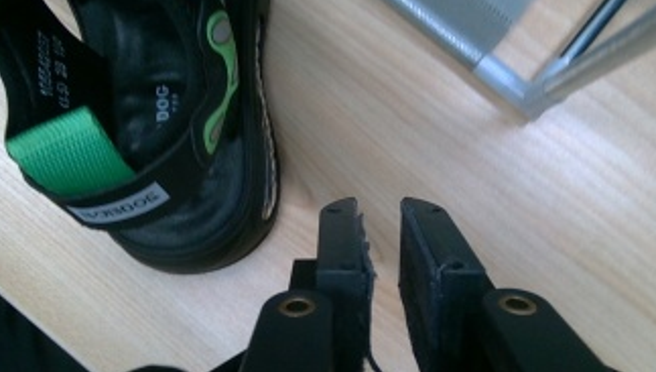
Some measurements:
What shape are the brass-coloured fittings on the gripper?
They are round rings.
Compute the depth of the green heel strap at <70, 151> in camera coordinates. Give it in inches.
4.1 inches
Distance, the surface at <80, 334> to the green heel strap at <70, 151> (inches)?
4.9 inches
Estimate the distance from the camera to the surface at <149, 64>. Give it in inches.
7.1 inches
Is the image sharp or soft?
The image is somewhat soft and grainy.
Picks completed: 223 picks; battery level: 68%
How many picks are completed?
223 picks have been completed.
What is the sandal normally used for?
Wearing on the foot
